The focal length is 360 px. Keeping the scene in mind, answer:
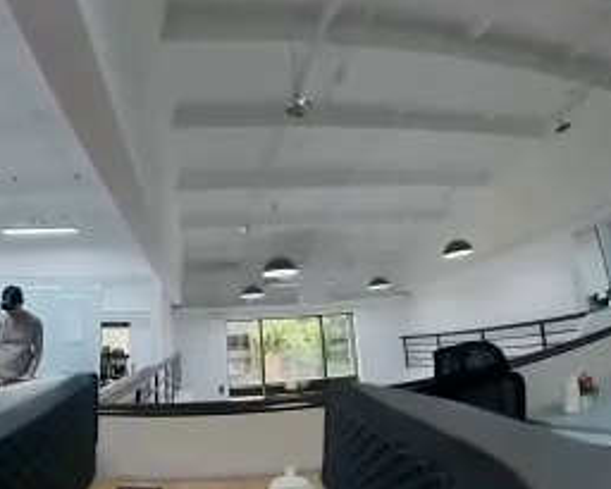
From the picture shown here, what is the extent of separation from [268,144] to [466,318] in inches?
201.81

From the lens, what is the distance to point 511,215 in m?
6.30

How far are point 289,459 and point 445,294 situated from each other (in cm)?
673.8

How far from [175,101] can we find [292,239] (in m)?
4.17

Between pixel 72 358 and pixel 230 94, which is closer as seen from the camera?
pixel 230 94

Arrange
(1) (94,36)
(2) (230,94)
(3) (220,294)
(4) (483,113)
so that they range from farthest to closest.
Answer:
1. (3) (220,294)
2. (4) (483,113)
3. (2) (230,94)
4. (1) (94,36)

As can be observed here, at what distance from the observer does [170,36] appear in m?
2.41

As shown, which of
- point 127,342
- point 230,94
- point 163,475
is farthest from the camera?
point 127,342

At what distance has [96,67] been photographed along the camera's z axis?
1021 mm

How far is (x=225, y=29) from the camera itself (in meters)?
2.54

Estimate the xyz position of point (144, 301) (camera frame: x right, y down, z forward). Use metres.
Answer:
(-2.699, 1.028, 5.716)

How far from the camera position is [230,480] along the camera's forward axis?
1201 mm

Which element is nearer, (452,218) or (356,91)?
(356,91)

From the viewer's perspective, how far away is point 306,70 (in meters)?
2.53

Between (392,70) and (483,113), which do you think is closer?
(392,70)

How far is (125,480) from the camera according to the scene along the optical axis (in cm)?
108.8

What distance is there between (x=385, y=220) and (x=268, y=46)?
4884mm

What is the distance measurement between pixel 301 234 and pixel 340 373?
111.66 inches

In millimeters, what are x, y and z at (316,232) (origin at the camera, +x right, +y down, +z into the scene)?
(226, -243, 7527)

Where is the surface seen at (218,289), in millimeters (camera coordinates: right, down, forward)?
(-1692, 918, 7001)

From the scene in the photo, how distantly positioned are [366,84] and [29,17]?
12.172ft

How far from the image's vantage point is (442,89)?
13.886ft

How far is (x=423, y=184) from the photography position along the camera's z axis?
6341mm
